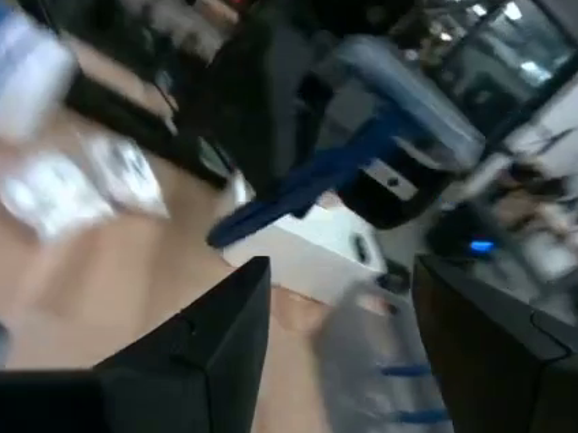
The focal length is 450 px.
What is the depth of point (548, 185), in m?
3.69
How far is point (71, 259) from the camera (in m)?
0.37
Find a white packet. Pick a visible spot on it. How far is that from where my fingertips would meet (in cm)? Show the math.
Where the fingertips would meet: at (350, 278), depth ≈ 10.9 cm
White packet: at (48, 194), depth ≈ 36.7 cm
Ahead = object depth - fingertip depth = 36.7 - 10.9 = 25.8 cm
Right of the fingertips ≈ -22.5 cm
Down from the fingertips ≈ -2.6 cm
Distance = sqrt(ahead^2 + right^2 + down^2) = sqrt(25.8^2 + (-22.5)^2 + (-2.6)^2) = 34.3 cm
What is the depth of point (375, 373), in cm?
39.1
